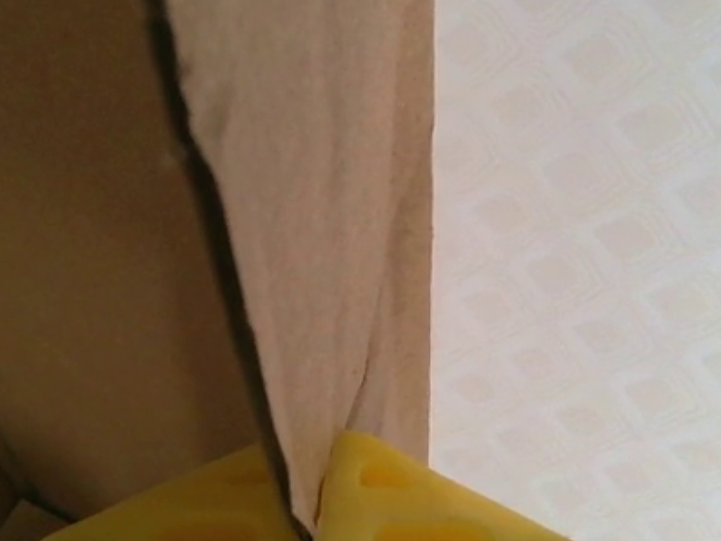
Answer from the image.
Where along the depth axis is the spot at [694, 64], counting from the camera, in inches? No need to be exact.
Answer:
Close to 14 inches.
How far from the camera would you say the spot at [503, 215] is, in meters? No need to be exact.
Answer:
0.43 meters.
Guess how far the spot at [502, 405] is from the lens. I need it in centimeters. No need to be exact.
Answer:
Depth: 48 centimeters.
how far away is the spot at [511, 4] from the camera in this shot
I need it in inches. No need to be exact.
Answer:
I'd estimate 15 inches.
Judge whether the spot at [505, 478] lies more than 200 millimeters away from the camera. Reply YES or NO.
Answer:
YES
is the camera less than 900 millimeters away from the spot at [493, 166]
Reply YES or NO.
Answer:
YES
